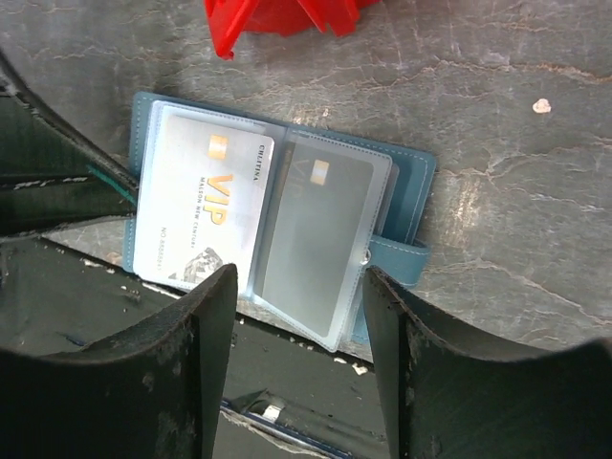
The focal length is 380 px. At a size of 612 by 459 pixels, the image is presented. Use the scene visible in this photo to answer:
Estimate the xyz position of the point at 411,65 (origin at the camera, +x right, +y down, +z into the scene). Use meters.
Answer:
(0.051, -0.078, 0.177)

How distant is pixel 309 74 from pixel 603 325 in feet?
0.617

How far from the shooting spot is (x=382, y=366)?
0.118 m

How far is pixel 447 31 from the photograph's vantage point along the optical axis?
0.170 meters

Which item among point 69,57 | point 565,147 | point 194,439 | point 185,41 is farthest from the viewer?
point 69,57

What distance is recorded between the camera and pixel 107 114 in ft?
0.737

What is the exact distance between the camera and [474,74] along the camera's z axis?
0.560ft

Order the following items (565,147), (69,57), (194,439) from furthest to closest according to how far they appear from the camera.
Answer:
(69,57) → (565,147) → (194,439)

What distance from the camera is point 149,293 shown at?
0.791ft

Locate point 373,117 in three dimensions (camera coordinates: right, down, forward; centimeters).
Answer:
(3.4, -5.6, 18.6)

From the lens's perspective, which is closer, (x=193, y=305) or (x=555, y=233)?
(x=193, y=305)

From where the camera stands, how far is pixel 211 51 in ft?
0.659

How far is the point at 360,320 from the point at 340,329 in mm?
15

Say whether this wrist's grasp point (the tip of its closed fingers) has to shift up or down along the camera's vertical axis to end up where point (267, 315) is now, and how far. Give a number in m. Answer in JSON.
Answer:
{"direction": "down", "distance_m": 0.032}

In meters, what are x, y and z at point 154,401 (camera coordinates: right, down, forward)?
(-0.027, 0.031, 0.067)

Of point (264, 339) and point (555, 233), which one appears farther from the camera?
point (264, 339)

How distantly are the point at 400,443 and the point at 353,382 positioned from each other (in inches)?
4.79

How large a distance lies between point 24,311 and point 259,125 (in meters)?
0.228

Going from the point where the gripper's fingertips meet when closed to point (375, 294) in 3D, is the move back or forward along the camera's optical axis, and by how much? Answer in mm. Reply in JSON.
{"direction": "back", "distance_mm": 21}

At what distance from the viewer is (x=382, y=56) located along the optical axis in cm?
17.9

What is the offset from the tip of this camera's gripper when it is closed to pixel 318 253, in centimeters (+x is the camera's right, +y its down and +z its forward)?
(0.9, -0.6, 3.8)

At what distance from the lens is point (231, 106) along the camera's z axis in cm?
20.4

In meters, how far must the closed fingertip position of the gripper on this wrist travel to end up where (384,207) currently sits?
0.061

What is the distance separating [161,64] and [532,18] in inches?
7.33

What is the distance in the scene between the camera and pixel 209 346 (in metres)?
0.106

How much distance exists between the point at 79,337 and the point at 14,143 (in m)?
0.153

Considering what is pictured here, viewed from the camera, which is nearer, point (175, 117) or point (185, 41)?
point (175, 117)
